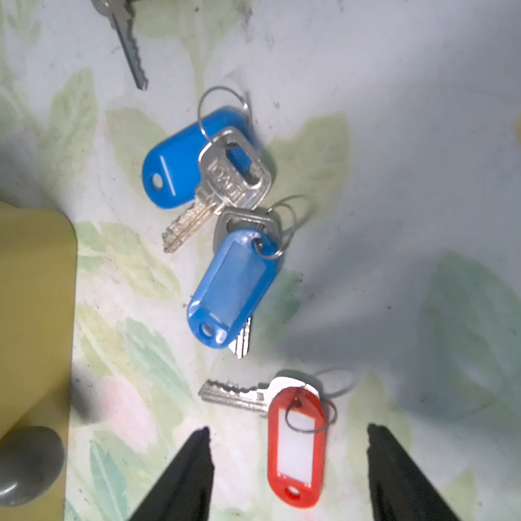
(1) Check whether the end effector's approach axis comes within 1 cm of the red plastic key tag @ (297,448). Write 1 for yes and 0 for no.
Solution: 0
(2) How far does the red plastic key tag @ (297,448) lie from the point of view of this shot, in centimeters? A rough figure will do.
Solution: ~12 cm
